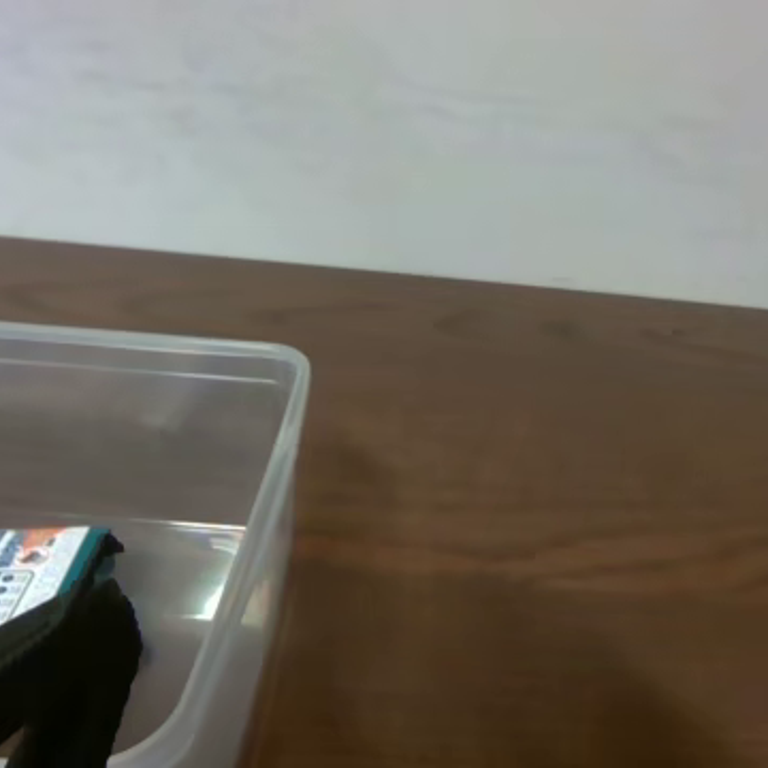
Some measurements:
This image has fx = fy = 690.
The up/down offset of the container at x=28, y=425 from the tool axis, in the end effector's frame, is 7.4 centimetres down.
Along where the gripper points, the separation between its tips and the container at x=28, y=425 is 19.7 centimetres.
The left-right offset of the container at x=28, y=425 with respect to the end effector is 19.4 centimetres left.
